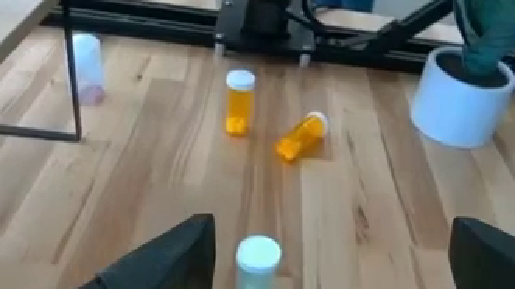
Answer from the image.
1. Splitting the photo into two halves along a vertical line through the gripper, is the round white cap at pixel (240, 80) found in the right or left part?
left
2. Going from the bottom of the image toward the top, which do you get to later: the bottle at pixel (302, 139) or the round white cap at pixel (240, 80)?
the round white cap
